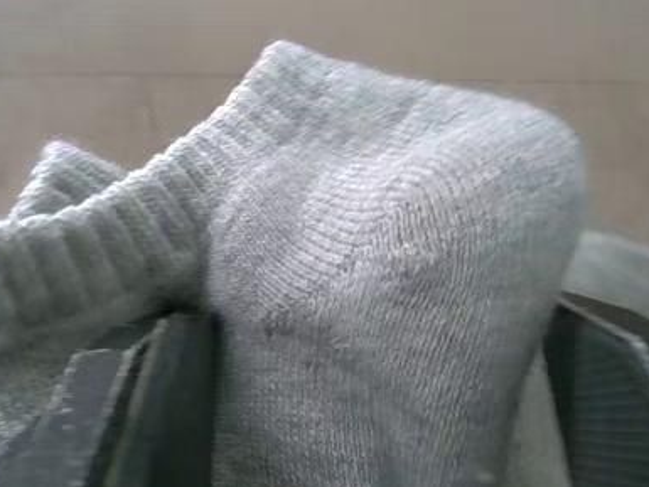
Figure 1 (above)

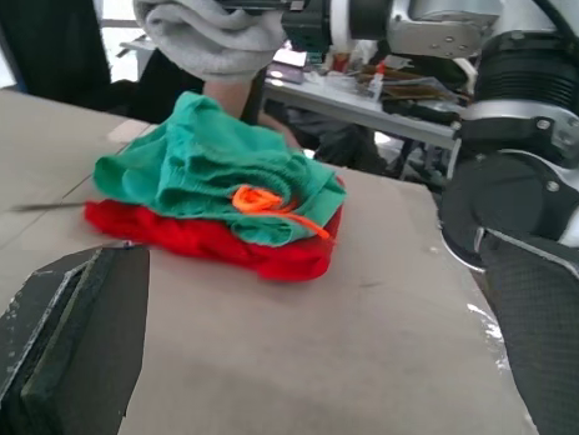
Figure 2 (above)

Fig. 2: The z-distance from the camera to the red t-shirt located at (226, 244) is 14 inches.
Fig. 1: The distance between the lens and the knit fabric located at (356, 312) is 3 inches.
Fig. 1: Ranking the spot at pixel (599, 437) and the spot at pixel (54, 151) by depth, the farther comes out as the spot at pixel (54, 151).
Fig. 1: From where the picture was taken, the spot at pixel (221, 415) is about 4 inches away.
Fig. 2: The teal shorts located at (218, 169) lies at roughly 14 inches from the camera.
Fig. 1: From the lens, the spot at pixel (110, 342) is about 3 inches away.
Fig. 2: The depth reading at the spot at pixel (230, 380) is 10 inches.
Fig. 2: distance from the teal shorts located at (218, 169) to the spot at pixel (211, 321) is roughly 5 inches
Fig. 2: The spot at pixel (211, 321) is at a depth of 12 inches.
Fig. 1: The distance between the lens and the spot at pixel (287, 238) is 4 inches.
